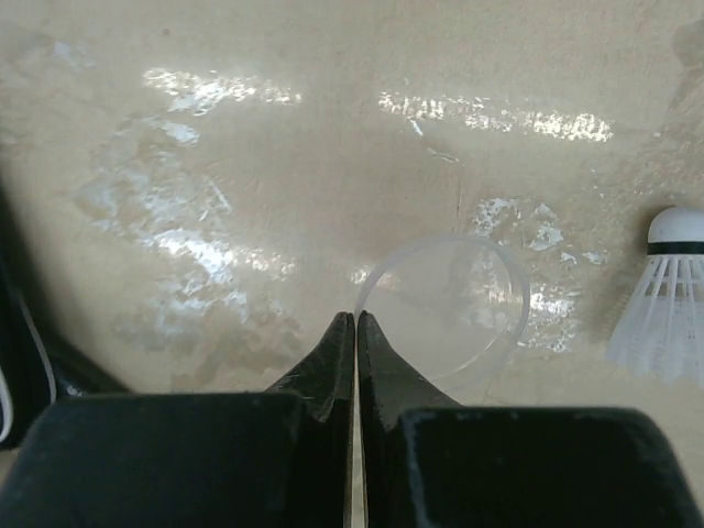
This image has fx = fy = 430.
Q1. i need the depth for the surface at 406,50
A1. 210 mm.

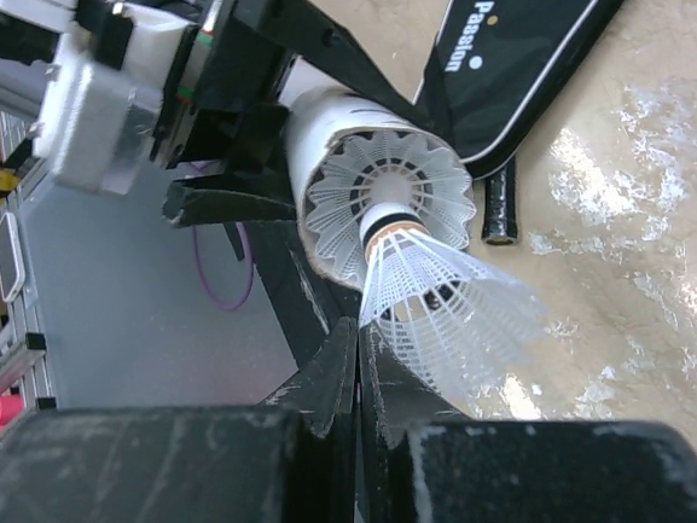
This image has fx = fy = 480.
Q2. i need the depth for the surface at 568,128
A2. 393 mm.

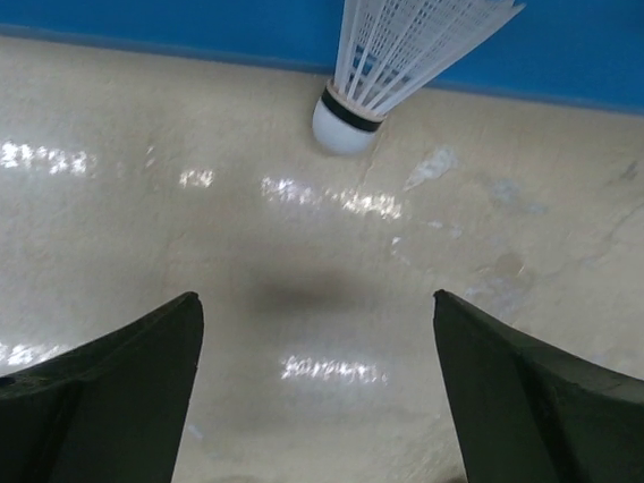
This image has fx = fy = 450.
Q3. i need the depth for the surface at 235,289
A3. 189 mm.

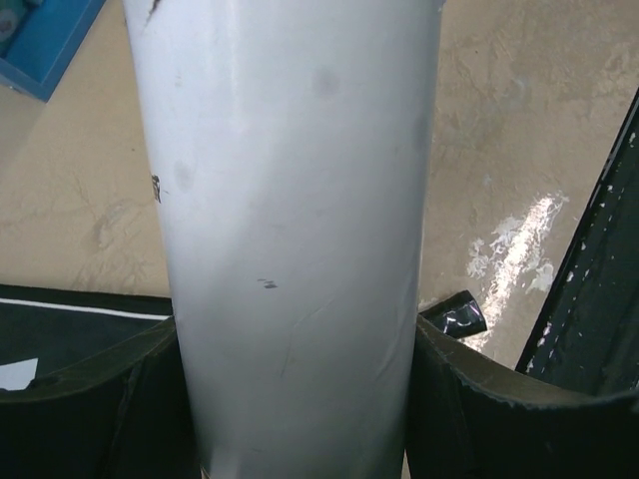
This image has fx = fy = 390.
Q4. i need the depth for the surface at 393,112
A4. 67 mm.

